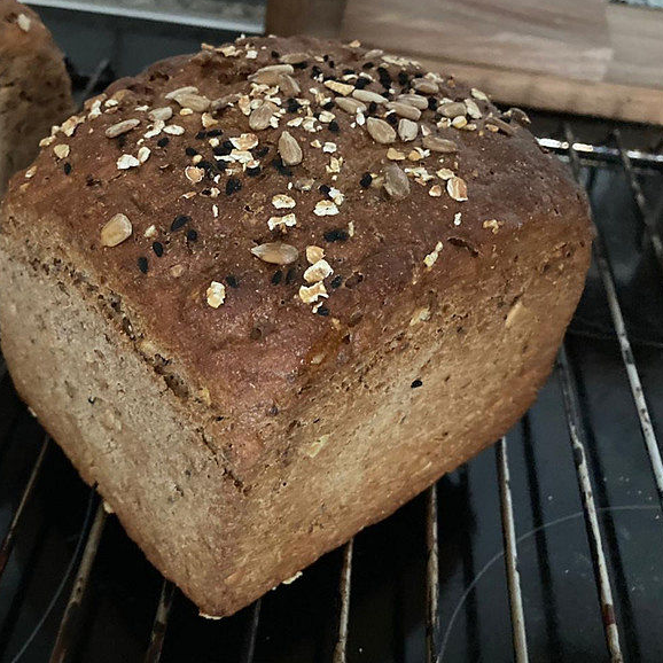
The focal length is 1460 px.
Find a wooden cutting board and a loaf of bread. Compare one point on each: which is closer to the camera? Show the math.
Wooden cutting board: at (478, 8), depth ~ 70.8 cm
Loaf of bread: at (281, 295), depth ~ 43.8 cm
Depths: 43.8 < 70.8
Closer to the camera: loaf of bread
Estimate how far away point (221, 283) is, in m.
0.44
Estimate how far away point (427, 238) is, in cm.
45.4
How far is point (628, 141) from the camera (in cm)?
70.0
